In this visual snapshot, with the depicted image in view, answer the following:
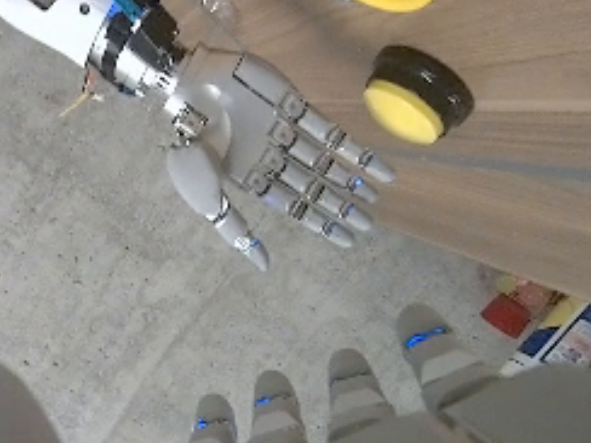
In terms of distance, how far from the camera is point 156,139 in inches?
37.94

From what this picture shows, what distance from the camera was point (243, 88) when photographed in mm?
473

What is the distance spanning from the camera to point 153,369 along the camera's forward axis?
103.5cm

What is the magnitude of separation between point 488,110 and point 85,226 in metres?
0.659

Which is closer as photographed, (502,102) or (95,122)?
(502,102)

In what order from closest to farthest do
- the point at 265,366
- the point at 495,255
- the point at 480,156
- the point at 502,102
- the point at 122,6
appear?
the point at 122,6
the point at 502,102
the point at 480,156
the point at 495,255
the point at 265,366

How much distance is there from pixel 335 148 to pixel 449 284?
84.0cm

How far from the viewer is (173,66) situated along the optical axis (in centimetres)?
44.2

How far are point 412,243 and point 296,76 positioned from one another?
595 mm

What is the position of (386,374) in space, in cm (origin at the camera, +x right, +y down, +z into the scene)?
(18.5, 30.8, 126.7)

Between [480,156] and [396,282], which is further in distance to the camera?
[396,282]

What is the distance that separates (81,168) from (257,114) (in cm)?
54.8

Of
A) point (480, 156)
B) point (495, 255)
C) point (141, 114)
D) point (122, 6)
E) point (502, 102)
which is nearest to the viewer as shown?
point (122, 6)

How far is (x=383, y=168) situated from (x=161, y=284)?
607mm

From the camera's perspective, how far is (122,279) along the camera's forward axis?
0.974 metres

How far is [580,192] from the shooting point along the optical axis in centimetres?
54.1

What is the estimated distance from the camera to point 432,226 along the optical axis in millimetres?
900

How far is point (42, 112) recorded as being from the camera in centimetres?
87.0

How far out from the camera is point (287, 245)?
3.633ft

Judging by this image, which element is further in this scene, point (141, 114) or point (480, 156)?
point (141, 114)

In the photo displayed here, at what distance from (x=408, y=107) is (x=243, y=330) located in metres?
0.687

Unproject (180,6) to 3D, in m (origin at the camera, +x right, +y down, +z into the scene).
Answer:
(-0.153, -0.256, 0.738)

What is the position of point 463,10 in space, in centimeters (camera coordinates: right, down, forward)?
(9.6, -11.9, 42.4)
